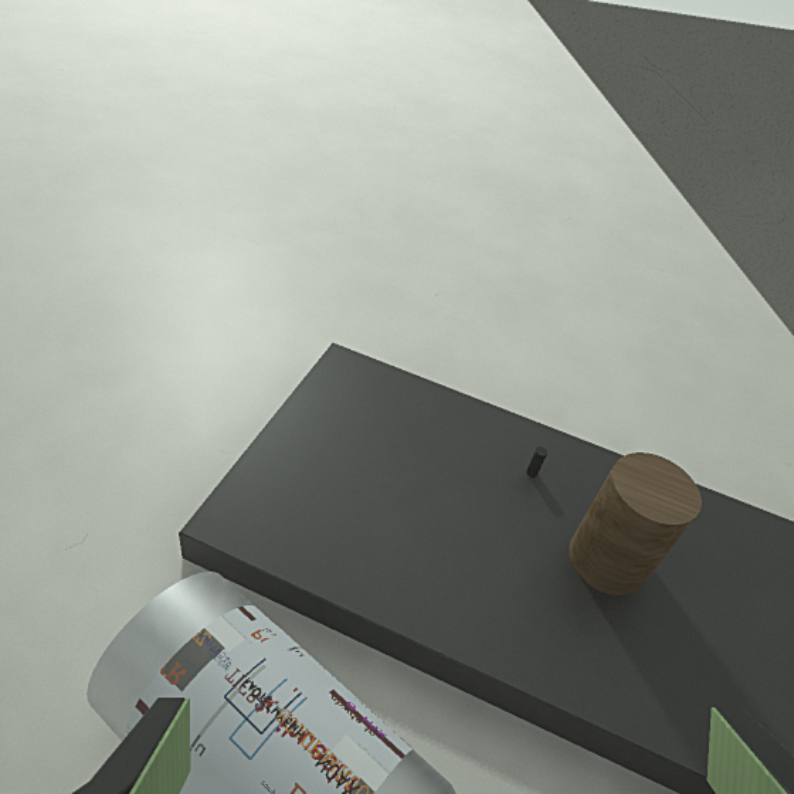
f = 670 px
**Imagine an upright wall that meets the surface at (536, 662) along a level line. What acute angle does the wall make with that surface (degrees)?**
90°.

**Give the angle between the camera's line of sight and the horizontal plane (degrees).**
44°.

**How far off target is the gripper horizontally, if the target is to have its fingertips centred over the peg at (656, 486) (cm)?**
11.2 centimetres.

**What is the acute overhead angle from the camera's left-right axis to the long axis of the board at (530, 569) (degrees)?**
22°.

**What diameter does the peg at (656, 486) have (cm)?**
2.8 centimetres.

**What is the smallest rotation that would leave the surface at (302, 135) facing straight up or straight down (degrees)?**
0°.

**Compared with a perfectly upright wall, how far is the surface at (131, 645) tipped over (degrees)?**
62°.

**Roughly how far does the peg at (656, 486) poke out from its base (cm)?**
4.1 centimetres.

